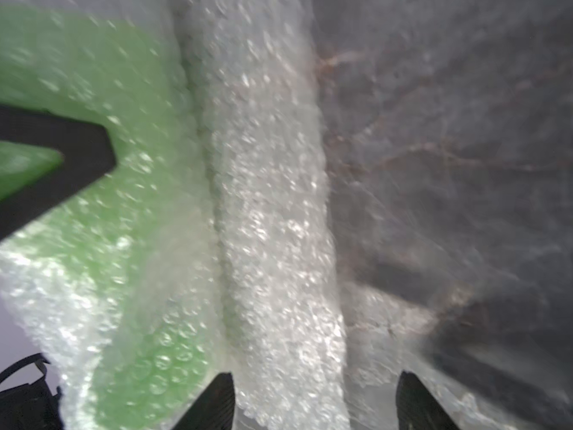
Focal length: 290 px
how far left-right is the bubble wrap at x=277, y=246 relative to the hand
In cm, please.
1.8 cm to the left
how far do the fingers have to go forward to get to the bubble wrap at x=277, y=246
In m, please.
0.057 m
